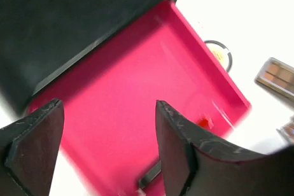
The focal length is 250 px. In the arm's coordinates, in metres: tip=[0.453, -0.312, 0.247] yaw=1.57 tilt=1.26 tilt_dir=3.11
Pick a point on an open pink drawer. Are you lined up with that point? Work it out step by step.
Open pink drawer: at (141, 81)
Spot straight below the gripper: (102, 132)
Error right in the picture: about 0.039 m
Error up in the picture: about 0.052 m
Picture right, in the arm's axes = (cos(yaw), sin(yaw)) = (cos(1.57), sin(1.57)) = (0.001, 1.000)
Picture up, in the arm's axes = (-sin(yaw), cos(yaw)) = (-1.000, 0.001)
Move = error right * picture right + error up * picture up = 0.039 * (0.001, 1.000) + 0.052 * (-1.000, 0.001) = (-0.052, 0.039) m
New position = tip + move = (0.453, -0.312) + (-0.052, 0.039) = (0.401, -0.273) m
Distance to move = sqrt((-0.052)^2 + 0.039^2) = 0.065 m
Lined up (within 0.02 m)? 0.065 >= 0.02, so no
